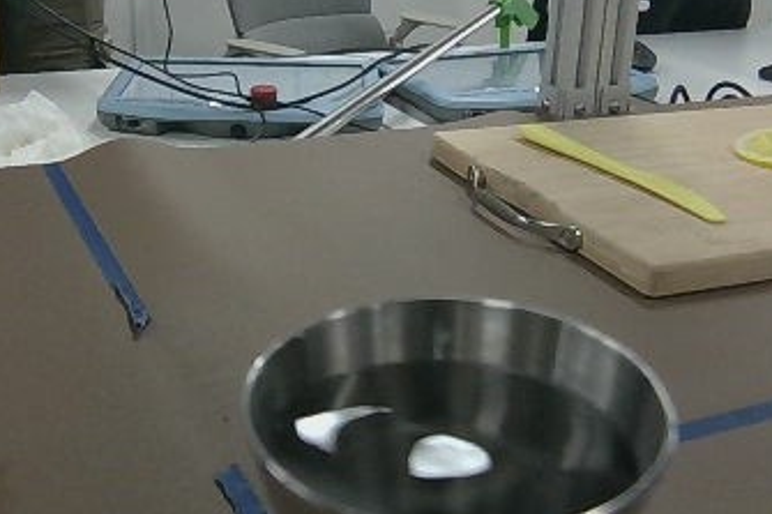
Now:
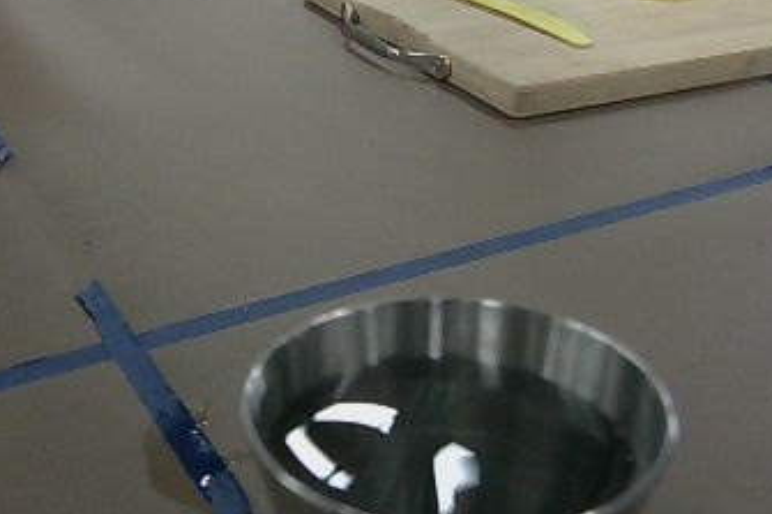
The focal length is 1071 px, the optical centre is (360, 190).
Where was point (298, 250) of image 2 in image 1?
hidden
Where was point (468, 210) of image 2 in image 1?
hidden
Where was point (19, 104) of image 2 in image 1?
[157, 264]
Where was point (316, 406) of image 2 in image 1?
moved
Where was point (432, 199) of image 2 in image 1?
hidden
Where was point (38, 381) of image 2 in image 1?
out of view
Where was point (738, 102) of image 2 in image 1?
out of view
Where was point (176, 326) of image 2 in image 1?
out of view
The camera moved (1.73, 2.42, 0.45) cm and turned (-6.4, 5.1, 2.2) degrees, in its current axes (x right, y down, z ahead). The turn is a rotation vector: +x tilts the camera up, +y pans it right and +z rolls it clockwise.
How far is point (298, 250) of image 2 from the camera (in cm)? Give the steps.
Match in image 1: hidden, so can't triangulate
Estimated depth ≈ 40.0 cm
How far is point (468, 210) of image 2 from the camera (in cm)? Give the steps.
Match in image 1: hidden, so can't triangulate
Estimated depth ≈ 43.4 cm
